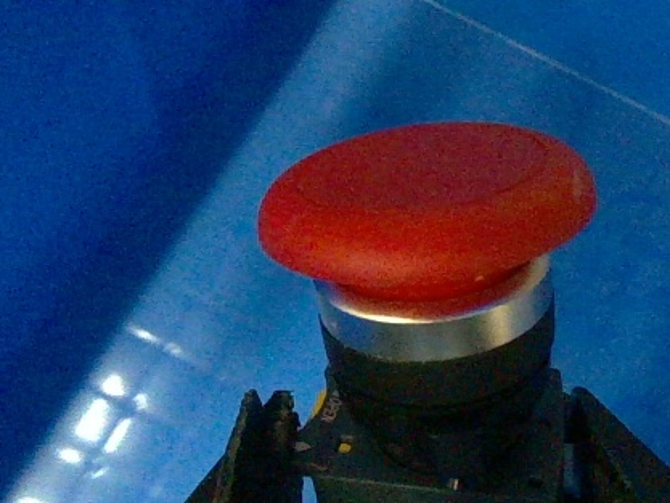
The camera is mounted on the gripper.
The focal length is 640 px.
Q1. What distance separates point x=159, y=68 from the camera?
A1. I'd estimate 9.3 inches.

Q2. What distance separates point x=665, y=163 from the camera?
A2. I'd estimate 11.5 inches.

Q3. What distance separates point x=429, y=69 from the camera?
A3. I'd estimate 11.8 inches.

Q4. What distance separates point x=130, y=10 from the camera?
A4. I'd estimate 8.3 inches.

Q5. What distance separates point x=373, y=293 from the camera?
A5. I'd estimate 2.8 inches.

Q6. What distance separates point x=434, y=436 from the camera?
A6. I'd estimate 2.9 inches.

